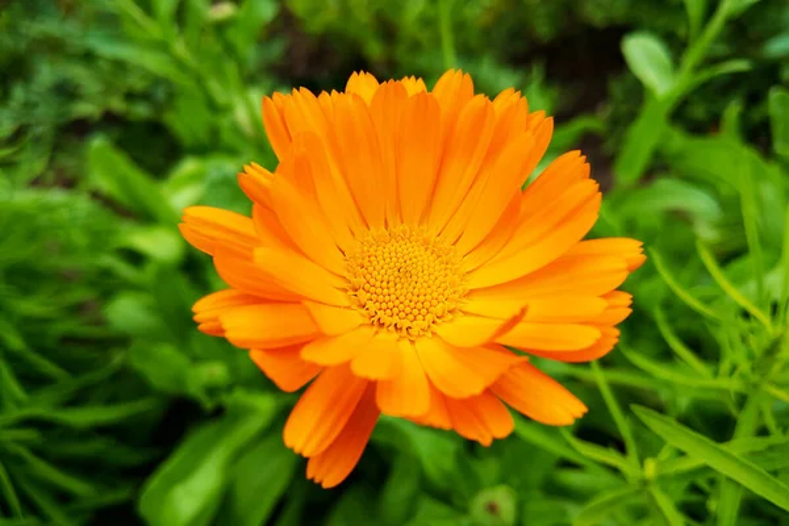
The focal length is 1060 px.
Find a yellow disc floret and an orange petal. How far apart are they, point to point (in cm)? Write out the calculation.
Yellow disc floret: at (405, 280), depth: about 15.2 cm
Orange petal: at (562, 279), depth: about 13.3 cm
Gap in the image plane: about 1.9 cm
Depth gap = 15.2 - 13.3 = 1.9 cm
Total distance = sqrt(gap in the image plane^2 + depth gap^2) = sqrt(1.9^2 + 1.9^2) = 2.7 cm
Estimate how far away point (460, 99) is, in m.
0.133
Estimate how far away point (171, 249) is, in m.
0.187
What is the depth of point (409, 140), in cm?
13.7
